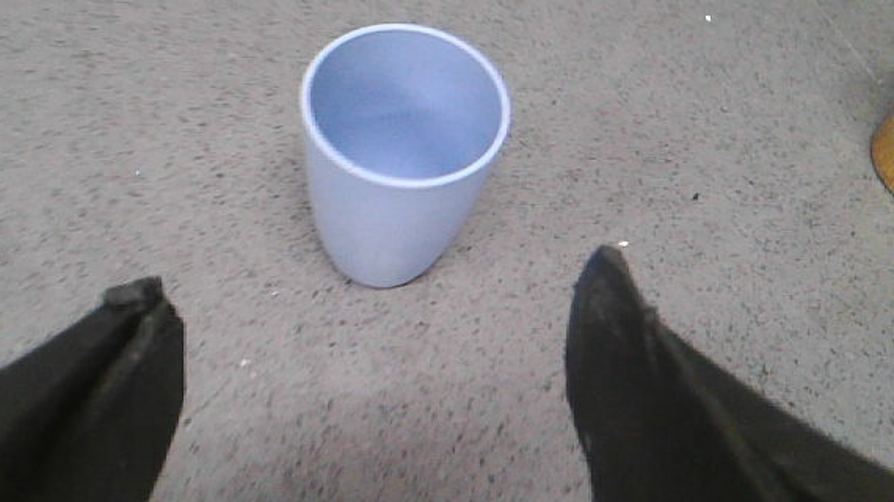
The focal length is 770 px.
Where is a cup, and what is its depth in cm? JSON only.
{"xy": [403, 105], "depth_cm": 34.0}
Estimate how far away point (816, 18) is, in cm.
50.1
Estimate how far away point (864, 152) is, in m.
0.436
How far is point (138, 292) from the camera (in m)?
0.100
